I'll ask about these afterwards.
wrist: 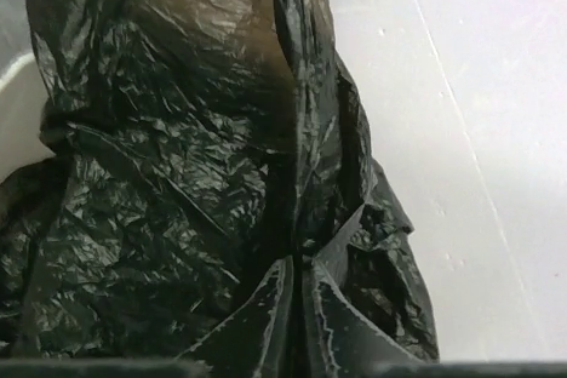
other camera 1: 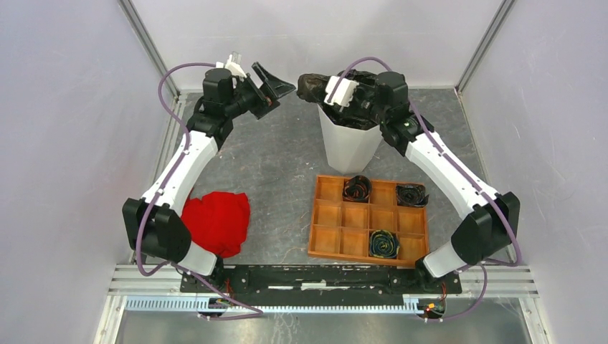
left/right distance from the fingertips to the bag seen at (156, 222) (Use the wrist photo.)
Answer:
left: 44 mm
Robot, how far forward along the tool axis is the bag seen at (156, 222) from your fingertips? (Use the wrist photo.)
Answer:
19 mm
